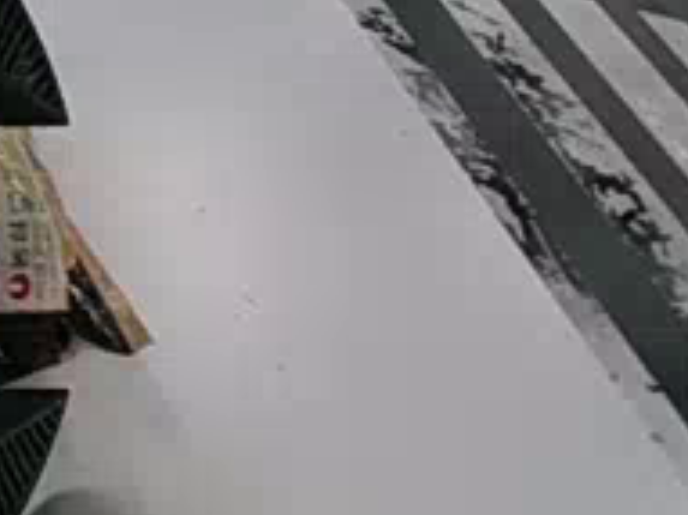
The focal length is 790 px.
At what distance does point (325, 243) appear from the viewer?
1.349ft

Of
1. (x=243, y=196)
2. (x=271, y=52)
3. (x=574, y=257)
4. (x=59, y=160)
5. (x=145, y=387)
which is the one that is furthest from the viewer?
(x=574, y=257)

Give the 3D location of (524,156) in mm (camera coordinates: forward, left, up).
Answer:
(2309, -525, 296)

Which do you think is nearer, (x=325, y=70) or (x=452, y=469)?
(x=452, y=469)

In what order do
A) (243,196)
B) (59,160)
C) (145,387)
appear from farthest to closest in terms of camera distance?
(243,196) > (59,160) > (145,387)

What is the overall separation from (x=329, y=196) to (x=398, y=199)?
50 millimetres

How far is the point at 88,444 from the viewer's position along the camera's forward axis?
0.277 m

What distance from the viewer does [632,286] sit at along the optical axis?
2.153m

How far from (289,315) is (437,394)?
83 millimetres

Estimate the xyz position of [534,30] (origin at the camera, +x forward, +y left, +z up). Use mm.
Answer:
(3002, -726, 868)

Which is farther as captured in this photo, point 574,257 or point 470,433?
point 574,257

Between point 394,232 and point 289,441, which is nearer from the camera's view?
point 289,441

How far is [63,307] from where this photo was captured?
0.972 ft

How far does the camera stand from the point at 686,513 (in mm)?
424

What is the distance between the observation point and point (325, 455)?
32.7cm

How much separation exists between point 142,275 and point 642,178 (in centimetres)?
257.0

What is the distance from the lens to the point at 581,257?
2.117 m

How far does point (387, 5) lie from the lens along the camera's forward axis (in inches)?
97.42

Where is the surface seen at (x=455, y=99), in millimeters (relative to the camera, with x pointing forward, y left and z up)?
(2324, -328, 470)

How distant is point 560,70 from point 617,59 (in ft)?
1.839

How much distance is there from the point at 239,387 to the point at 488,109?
7.117 feet

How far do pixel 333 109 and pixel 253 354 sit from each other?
0.683ft

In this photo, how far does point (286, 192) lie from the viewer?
42.1cm
